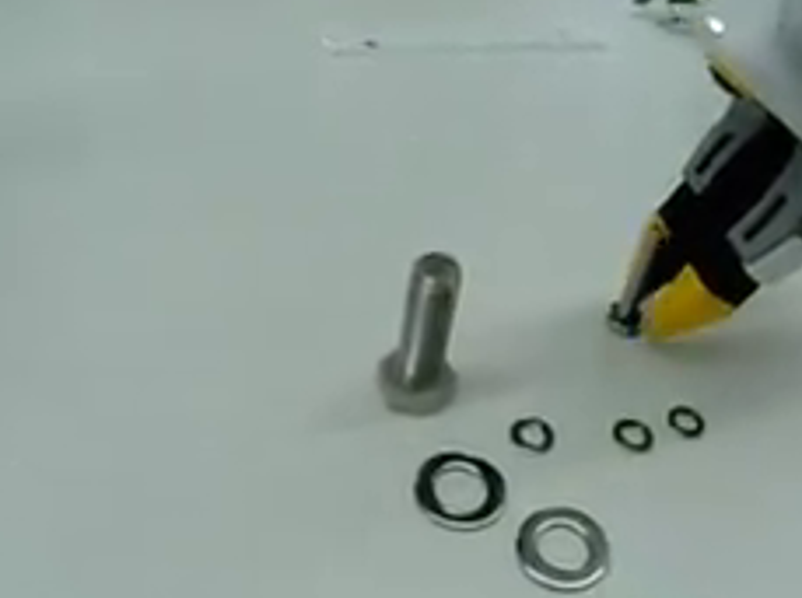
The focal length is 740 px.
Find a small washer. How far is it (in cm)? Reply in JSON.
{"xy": [439, 463], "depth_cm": 29.3}
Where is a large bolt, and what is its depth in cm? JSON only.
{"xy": [415, 368], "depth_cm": 30.3}
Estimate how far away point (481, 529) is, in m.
0.271
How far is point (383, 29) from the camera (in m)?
0.659
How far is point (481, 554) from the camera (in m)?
0.264
